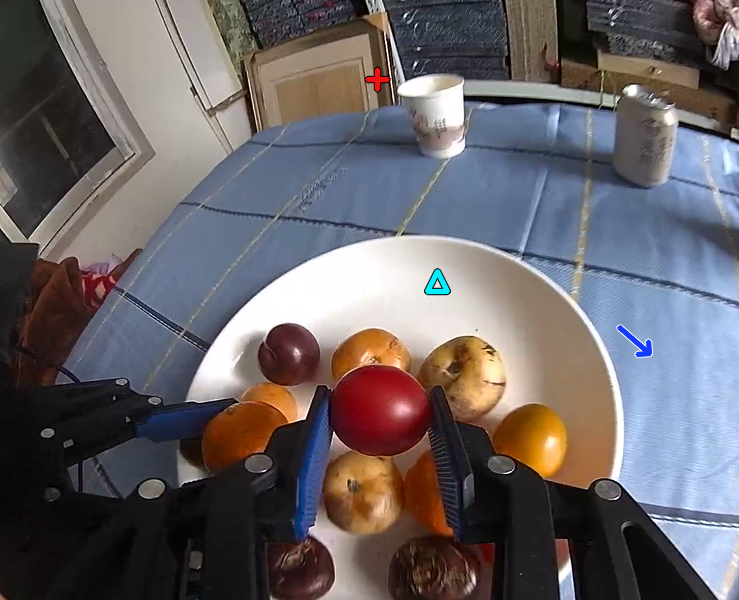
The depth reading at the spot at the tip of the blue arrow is 181 millimeters.
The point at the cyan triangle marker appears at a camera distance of 248 millimeters.
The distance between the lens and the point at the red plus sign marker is 1060 millimeters.
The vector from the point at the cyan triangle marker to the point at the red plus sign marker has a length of 1093 millimeters.
